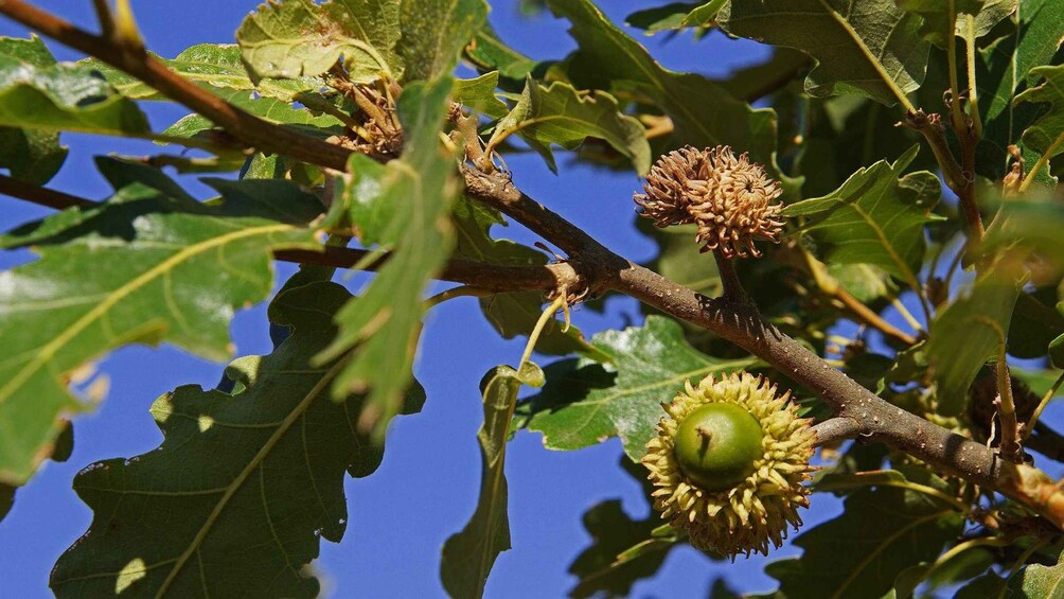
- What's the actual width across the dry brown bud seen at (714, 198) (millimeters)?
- about 34 mm
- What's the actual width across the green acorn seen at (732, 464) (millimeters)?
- about 37 mm
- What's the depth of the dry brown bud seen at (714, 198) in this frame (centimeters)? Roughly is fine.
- about 39 cm
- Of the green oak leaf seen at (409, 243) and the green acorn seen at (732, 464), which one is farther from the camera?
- the green acorn
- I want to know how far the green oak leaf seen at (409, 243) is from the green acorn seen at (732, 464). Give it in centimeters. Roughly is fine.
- about 12 cm
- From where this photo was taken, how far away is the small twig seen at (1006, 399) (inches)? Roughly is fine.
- about 16 in
